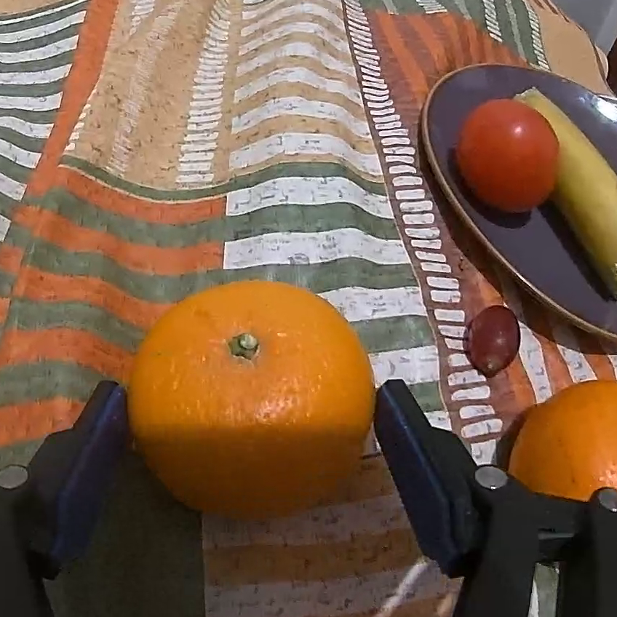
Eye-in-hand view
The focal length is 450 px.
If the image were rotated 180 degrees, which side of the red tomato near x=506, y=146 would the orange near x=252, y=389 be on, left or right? right
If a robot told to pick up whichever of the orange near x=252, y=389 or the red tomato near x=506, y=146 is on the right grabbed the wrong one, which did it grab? the orange
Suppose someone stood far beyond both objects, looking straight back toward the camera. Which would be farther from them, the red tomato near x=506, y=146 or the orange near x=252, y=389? the orange
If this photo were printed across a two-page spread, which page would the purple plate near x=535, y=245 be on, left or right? right
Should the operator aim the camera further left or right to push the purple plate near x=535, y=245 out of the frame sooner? left
